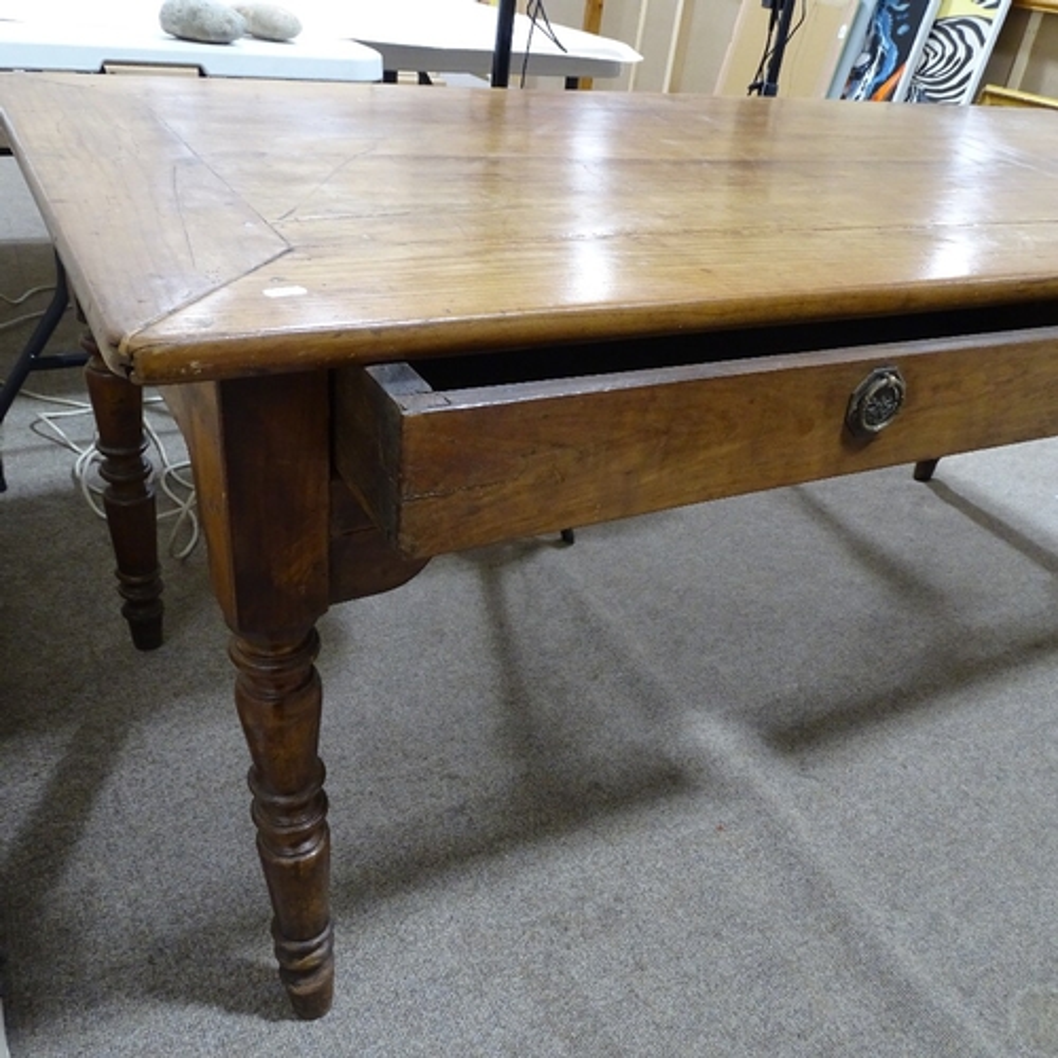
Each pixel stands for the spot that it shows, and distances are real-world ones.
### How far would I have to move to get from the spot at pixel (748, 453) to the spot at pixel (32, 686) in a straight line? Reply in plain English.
From the spot at pixel (748, 453) to the spot at pixel (32, 686) it is 1.21 meters.

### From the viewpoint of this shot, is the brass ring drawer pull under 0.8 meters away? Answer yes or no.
no

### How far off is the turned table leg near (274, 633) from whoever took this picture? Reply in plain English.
The picture puts the turned table leg near (274, 633) at a depth of 1.46 meters.

